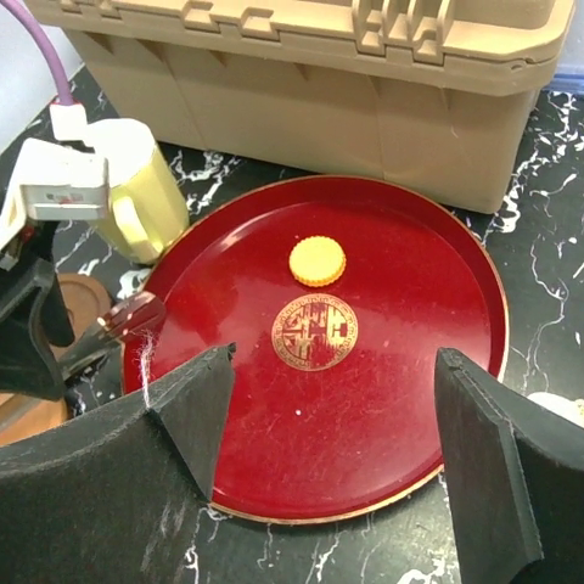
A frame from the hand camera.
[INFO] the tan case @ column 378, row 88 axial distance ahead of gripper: 28.7 cm.
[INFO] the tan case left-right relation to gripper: Right.
